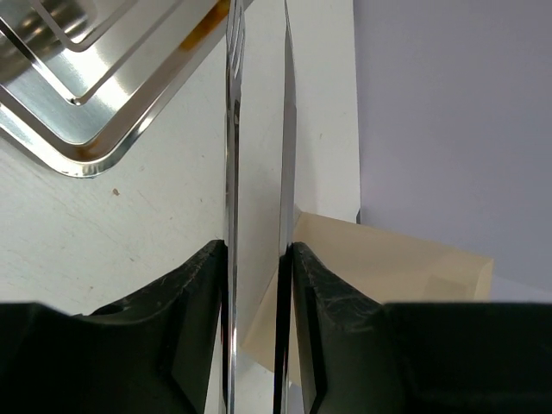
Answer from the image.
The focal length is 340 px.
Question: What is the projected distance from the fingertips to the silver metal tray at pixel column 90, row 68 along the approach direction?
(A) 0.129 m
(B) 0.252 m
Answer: A

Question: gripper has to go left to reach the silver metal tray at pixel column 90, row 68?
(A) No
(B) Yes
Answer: B

